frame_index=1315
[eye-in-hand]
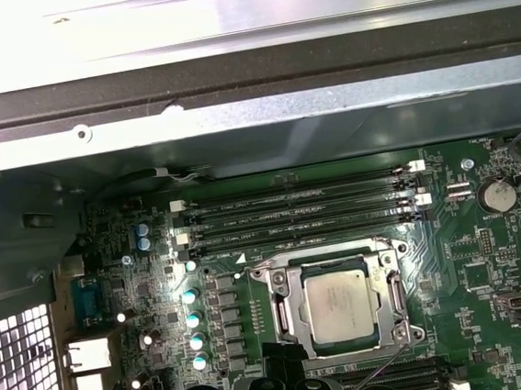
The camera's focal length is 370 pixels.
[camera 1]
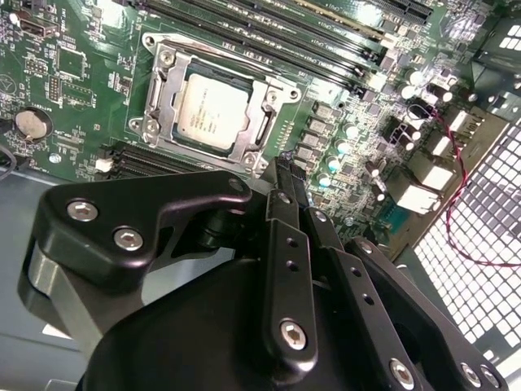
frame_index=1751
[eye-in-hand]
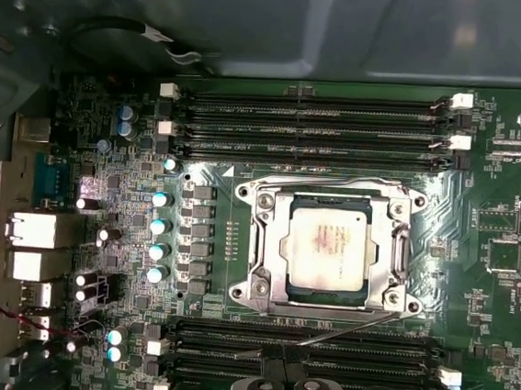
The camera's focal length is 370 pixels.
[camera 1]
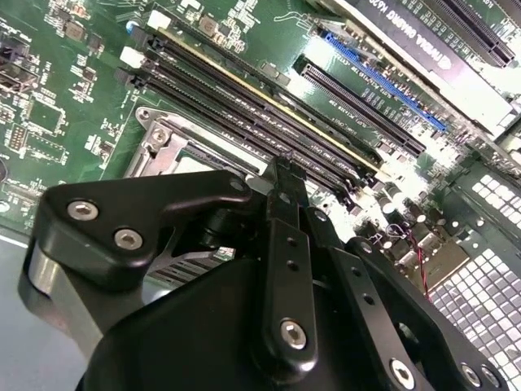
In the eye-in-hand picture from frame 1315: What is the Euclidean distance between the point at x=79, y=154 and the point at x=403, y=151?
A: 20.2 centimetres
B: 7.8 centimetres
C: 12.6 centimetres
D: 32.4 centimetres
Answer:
A
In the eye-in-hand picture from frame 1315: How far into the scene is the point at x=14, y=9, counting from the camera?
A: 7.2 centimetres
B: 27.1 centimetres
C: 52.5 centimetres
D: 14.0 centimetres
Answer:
B
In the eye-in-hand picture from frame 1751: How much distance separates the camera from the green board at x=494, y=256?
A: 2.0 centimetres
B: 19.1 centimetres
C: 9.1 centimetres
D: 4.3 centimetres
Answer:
B
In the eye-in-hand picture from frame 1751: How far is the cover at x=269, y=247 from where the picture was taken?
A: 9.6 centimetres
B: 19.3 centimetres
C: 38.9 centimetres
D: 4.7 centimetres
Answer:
B
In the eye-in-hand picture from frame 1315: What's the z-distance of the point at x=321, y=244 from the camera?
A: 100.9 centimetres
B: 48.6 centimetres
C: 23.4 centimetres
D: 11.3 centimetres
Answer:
C
